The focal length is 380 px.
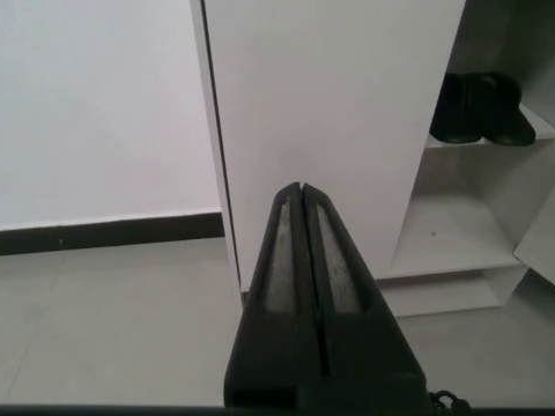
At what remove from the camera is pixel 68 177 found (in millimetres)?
618

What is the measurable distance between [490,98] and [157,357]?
60.3 centimetres

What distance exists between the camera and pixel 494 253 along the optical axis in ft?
1.85

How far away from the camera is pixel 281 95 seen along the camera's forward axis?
0.34 meters

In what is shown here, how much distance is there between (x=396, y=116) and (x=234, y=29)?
17.3cm

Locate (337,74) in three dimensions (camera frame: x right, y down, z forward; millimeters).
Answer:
(52, -117, 332)

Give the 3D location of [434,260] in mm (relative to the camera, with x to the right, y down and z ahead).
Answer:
(232, 78, 558)

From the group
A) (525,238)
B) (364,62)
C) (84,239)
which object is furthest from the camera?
(84,239)

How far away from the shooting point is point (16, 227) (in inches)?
26.10

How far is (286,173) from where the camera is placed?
394 mm

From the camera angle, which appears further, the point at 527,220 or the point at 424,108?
the point at 527,220

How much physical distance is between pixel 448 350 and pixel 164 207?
1.752 feet

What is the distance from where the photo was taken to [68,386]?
541 millimetres

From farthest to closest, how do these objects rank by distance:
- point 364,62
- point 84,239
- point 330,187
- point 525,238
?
1. point 84,239
2. point 525,238
3. point 330,187
4. point 364,62

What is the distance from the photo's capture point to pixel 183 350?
0.58 m

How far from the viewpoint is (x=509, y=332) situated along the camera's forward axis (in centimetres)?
61.8

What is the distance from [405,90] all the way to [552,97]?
10.69 inches

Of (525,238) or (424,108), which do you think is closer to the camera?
(424,108)

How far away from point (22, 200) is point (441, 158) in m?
0.74

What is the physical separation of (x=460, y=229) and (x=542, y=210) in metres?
0.12

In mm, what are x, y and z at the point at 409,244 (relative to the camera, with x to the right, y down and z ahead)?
(200, 55, 571)

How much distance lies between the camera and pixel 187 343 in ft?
1.93
